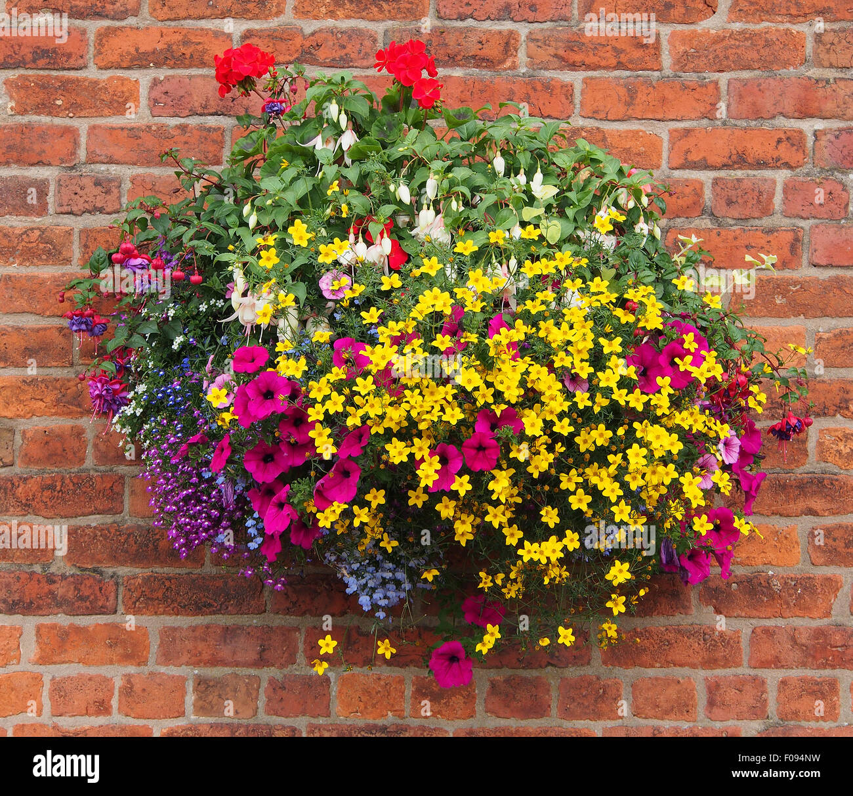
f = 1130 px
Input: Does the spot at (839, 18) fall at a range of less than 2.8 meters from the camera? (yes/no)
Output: Yes.
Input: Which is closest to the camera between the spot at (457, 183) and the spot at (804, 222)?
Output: spot at (457, 183)
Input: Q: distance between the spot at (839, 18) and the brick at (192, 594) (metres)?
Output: 1.36
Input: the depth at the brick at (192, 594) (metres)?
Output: 1.76
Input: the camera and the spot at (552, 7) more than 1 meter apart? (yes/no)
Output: Yes.
